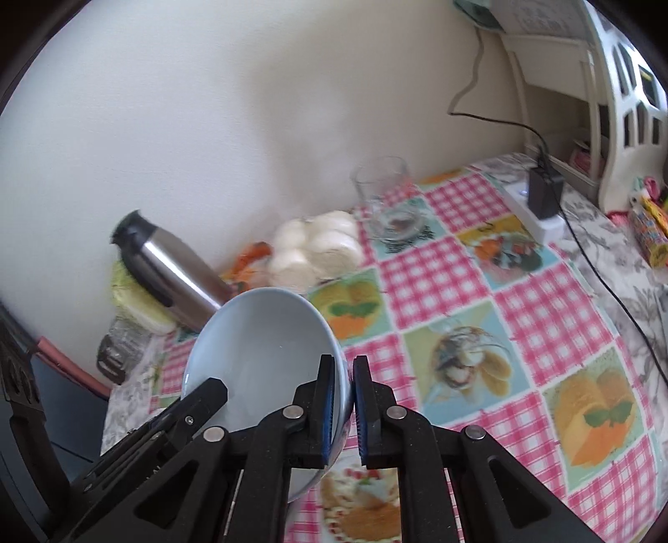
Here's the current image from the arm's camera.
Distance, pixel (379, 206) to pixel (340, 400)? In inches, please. About 10.8 in
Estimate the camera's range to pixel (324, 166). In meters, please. About 0.472 m
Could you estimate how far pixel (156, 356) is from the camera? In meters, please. About 0.510 m
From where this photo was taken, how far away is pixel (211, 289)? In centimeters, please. About 45.4 cm
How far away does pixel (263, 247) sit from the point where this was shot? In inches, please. About 19.2 in
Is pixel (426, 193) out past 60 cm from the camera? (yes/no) No
